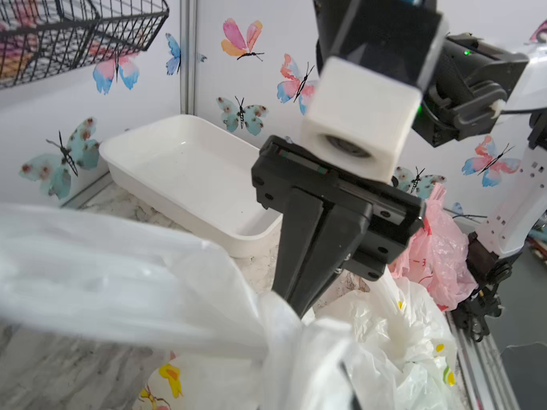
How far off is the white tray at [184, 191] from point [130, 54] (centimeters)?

27.3 cm

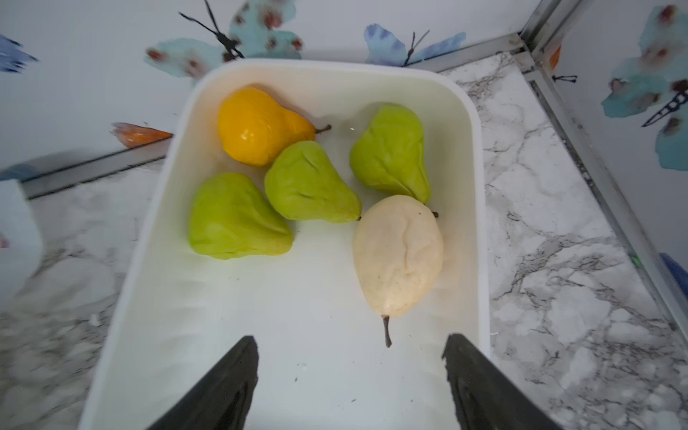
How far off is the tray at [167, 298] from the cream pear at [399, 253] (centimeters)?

19.2 cm

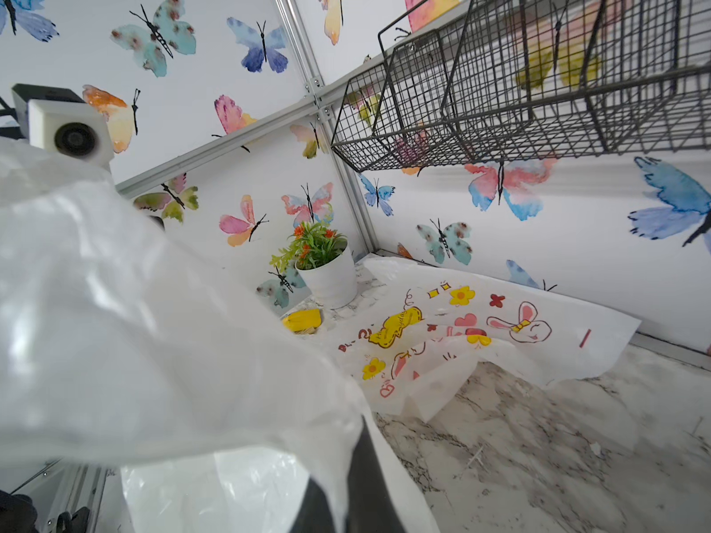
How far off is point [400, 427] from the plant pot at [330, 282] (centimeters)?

30.4 cm

